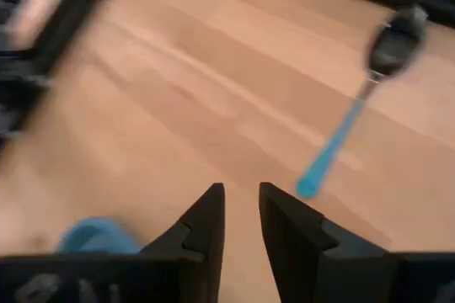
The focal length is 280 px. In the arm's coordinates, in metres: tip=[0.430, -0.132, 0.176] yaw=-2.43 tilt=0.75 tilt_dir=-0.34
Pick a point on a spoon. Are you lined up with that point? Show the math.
Spoon: pixel (395, 45)
Going straight down, the gripper lands at: (308, 216)
Offset right in the picture ≈ 0.094 m
Offset up in the picture ≈ 0.152 m
Picture right, in the arm's axes = (cos(yaw), sin(yaw)) = (cos(-2.43), sin(-2.43)) = (-0.757, -0.653)
Picture up, in the arm's axes = (-sin(yaw), cos(yaw)) = (0.653, -0.757)
Move = offset right * picture right + offset up * picture up = 0.094 * (-0.757, -0.653) + 0.152 * (0.653, -0.757) = (0.028, -0.176) m
Target = tip + move = (0.430, -0.132) + (0.028, -0.176) = (0.458, -0.308) m
Length of the move = sqrt(0.028^2 + (-0.176)^2) = 0.178 m
Lined up (within 0.02 m)? 0.178 >= 0.02, so no
